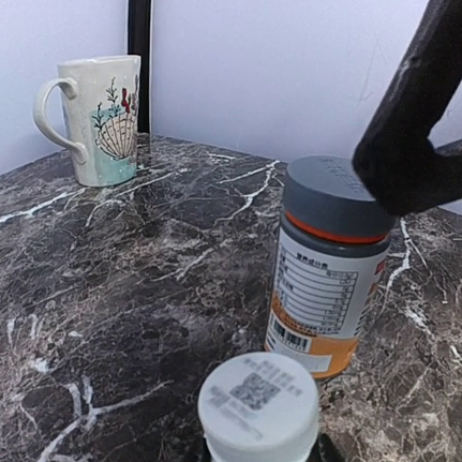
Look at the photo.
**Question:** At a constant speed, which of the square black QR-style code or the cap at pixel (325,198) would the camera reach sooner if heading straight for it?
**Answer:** The square black QR-style code.

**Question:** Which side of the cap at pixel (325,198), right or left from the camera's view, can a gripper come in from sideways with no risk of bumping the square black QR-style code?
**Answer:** Right.

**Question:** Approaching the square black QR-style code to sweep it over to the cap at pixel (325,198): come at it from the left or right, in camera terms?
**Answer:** Left.

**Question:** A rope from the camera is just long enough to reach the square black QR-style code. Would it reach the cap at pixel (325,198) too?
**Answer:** No.

